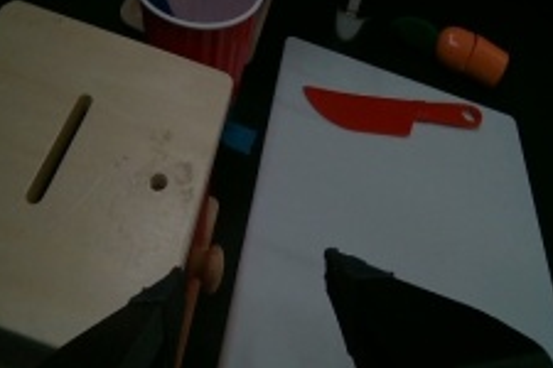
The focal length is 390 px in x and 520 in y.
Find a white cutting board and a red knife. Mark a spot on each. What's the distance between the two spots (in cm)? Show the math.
White cutting board: at (451, 212), depth ≈ 35.6 cm
Red knife: at (355, 111), depth ≈ 39.2 cm
Gap in the image plane ≈ 11.1 cm
Depth gap = 39.2 − 35.6 = 3.6 cm
Total distance = √(gap in the image plane² + depth gap²) = √(11.1² + 3.6²) = 11.7 cm
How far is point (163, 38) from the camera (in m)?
0.263
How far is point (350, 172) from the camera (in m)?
0.356
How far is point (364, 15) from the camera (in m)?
0.427
